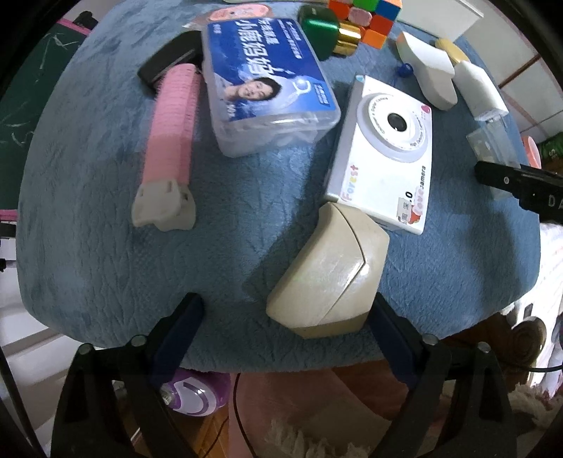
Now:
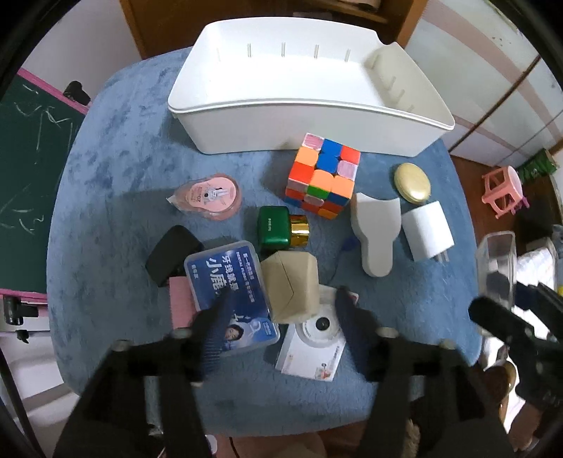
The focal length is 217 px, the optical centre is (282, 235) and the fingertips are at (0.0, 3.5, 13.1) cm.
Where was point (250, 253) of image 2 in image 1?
[296, 24]
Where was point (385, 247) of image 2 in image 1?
[446, 79]
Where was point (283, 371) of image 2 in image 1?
[343, 198]
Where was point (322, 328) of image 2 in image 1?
[398, 128]
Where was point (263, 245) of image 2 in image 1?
[308, 28]
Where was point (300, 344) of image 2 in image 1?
[367, 147]
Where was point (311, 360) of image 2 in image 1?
[388, 182]
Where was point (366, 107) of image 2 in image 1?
out of view
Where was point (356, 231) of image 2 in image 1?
[409, 60]
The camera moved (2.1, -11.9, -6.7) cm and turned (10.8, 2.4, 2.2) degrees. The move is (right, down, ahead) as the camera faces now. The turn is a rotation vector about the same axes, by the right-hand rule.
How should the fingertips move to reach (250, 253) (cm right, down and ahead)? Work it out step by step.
Same point in image 1: (296, 24)
Lens distortion: too large to triangulate
Estimated depth ~ 16.6 cm
Right of the camera = (x - centre x) * depth / focal length = (250 - 282) * 16.6 / 217 = -2.4 cm
Down from the camera = (y - centre y) * depth / focal length = (253 - 235) * 16.6 / 217 = 1.4 cm
Offset = (right, down, depth) - fingertips = (-2.4, 1.4, 16.6) - (0.0, 3.5, 13.1) = (-2.4, -2.1, 3.5) cm
Between the fingers? no
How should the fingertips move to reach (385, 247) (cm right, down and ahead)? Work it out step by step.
Same point in image 1: (446, 79)
Lens distortion: too large to triangulate
Estimated depth ~ 19.4 cm
Right of the camera ~ 10.0 cm
Down from the camera ~ 1.2 cm
Offset = (right, down, depth) - fingertips = (10.0, 1.2, 19.4) - (0.0, 3.5, 13.1) = (10.0, -2.3, 6.3) cm
Between the fingers? no
